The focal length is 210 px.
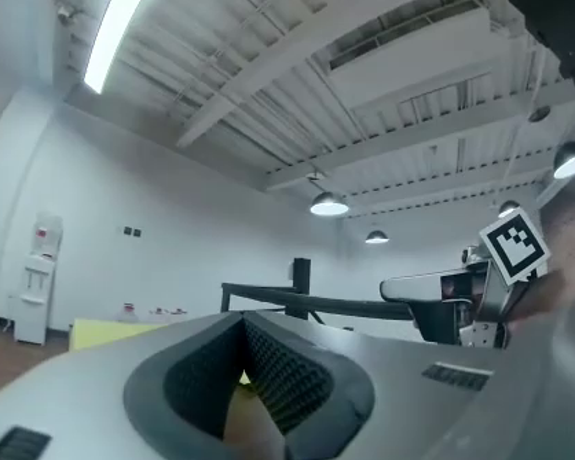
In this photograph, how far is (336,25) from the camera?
0.992 meters

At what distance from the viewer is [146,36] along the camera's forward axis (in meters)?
1.119

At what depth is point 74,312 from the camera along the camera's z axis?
1.424 metres

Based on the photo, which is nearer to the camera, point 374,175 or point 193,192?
point 193,192

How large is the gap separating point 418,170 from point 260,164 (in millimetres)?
2846

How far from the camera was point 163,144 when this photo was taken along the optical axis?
90.15 inches

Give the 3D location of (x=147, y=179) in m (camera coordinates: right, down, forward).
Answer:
(-1.728, -0.614, 2.163)

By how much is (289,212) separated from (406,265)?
133.53 inches

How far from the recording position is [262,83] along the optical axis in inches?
60.10

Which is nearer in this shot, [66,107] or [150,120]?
[66,107]

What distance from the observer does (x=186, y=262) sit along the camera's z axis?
254.1 centimetres

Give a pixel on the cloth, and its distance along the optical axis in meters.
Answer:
(114, 331), 0.628 meters

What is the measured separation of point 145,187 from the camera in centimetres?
214.1

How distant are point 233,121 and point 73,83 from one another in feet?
6.895

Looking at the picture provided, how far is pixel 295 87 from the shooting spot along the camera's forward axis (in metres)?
1.893

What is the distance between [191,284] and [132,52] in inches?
113.01

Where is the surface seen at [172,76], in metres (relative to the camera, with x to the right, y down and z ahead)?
(-1.181, -1.661, 1.640)

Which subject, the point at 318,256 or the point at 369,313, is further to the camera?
the point at 318,256
